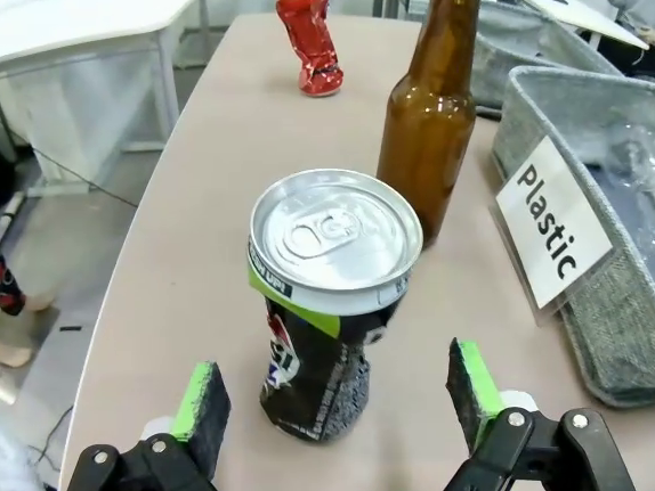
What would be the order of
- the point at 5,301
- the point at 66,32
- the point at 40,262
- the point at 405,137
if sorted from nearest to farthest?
the point at 405,137 → the point at 66,32 → the point at 5,301 → the point at 40,262

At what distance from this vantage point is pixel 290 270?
11.7 centimetres

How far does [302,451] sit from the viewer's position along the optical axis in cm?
19.6

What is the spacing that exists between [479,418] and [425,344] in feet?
0.47

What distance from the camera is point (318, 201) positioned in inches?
5.25

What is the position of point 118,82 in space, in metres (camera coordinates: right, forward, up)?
(-0.966, 1.647, 0.763)

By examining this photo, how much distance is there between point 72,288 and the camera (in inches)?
50.11

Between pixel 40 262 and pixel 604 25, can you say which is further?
pixel 604 25

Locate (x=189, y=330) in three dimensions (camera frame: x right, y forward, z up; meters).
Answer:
(-0.084, 0.240, -0.052)

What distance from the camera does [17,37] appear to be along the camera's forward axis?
0.72 metres

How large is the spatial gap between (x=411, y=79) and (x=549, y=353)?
0.634 ft

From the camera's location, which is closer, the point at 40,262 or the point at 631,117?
the point at 631,117

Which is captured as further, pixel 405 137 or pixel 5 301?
pixel 5 301

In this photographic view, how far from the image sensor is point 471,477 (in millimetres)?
76

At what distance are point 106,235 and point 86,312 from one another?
13.93 inches

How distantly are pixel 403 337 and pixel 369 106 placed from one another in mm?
282

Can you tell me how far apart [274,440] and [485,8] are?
68.3 cm

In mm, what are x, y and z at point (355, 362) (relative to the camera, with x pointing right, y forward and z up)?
(11, 154, -45)

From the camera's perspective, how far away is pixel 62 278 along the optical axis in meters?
1.30

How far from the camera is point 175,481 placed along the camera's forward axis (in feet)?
0.26

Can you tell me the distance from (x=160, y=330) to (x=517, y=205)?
0.27 metres

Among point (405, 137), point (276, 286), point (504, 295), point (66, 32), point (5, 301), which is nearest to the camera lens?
point (276, 286)

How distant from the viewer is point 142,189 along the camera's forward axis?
164.0 cm
